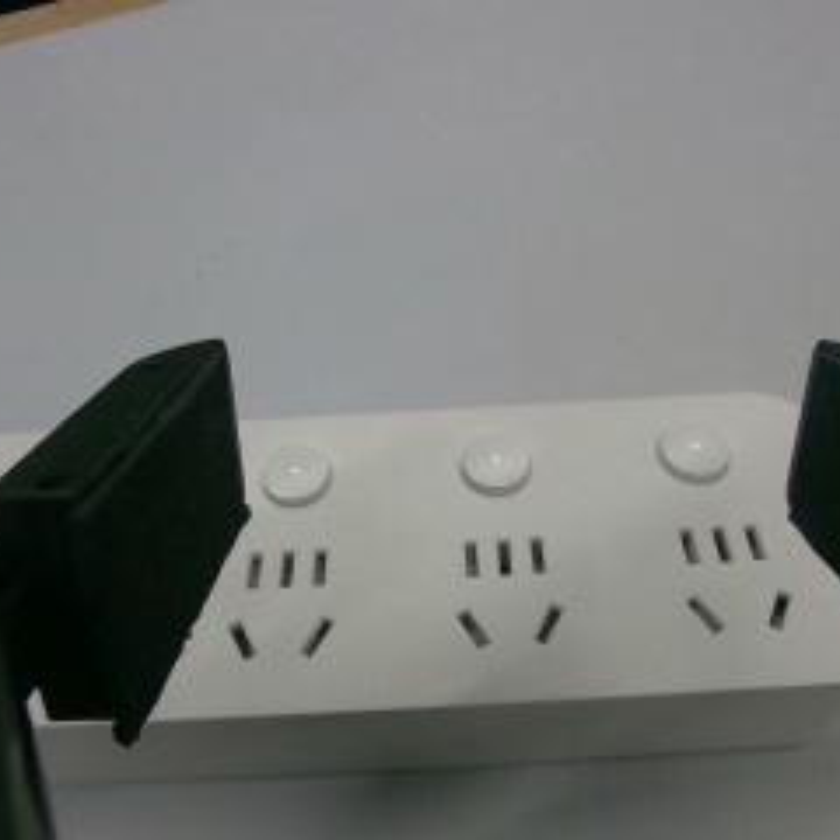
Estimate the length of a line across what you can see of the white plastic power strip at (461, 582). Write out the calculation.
True size ≈ 7.4 cm
Edge pixels: (452, 410), (472, 763)
Apparent size = sqrt((472 - 452)^2 + (763 - 410)^2) = 354 px
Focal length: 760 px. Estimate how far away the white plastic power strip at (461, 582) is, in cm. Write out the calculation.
Distance = focal length * true size / apparent size = 760 * 7.4 / 354 = 15.9 cm
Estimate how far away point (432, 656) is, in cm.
13.7
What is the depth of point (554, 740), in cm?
14.4
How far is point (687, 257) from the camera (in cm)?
25.6
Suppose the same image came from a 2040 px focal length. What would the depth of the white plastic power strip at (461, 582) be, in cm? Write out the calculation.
Distance = focal length * true size / apparent size = 2040 * 7.4 / 354 = 42.6 cm
